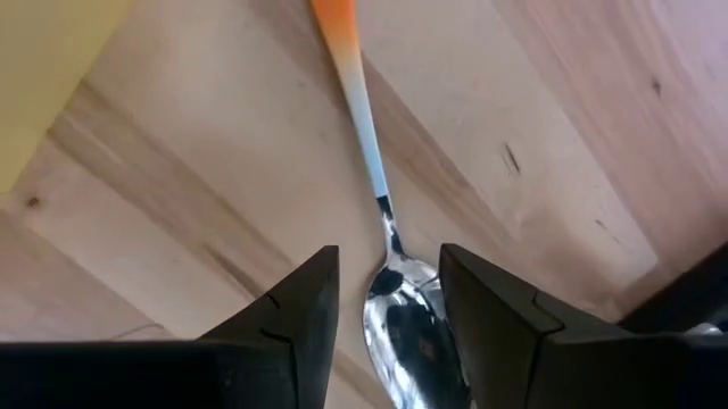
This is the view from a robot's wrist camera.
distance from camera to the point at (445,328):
14.7 cm.
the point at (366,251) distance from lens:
14.7 cm.
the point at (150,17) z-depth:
11.7 cm.
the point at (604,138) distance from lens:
14.2 cm.
